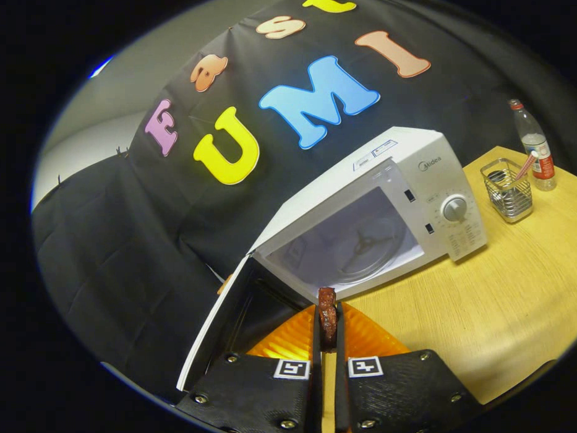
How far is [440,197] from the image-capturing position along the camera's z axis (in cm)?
20.2

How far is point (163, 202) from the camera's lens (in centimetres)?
94.1

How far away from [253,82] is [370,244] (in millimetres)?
761

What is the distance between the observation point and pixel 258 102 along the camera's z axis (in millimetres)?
636

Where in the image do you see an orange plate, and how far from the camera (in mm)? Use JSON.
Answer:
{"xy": [292, 341], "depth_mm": 85}

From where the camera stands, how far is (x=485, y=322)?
124 mm

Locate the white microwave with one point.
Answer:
(384, 205)

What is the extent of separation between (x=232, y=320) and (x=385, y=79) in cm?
81.1

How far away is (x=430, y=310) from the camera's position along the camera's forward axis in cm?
21.8

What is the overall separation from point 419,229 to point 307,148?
1.715ft

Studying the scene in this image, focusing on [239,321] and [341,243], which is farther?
[341,243]

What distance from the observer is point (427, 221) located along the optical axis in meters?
0.24

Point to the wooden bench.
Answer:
(514, 304)

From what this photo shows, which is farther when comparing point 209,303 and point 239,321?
point 209,303

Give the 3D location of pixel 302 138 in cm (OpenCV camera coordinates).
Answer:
(3.8, -31.1, 65.4)

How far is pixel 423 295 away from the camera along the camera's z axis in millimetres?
252

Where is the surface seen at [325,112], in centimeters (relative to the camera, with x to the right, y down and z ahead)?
(10.4, -40.1, 58.6)

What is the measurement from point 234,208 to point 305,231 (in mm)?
614

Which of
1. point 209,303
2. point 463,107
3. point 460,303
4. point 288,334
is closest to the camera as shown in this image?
point 288,334

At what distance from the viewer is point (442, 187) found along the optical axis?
19.5cm
